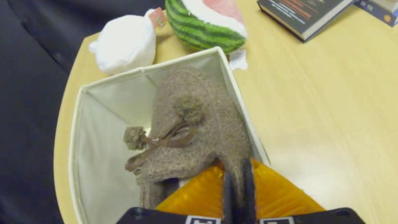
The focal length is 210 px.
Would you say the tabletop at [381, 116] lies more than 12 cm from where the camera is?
yes

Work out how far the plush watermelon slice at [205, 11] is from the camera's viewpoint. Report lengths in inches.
13.5

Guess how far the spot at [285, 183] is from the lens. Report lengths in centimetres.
10.9

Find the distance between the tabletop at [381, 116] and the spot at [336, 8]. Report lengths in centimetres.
28.2

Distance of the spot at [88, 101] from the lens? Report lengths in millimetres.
266

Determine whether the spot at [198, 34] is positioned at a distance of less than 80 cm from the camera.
yes

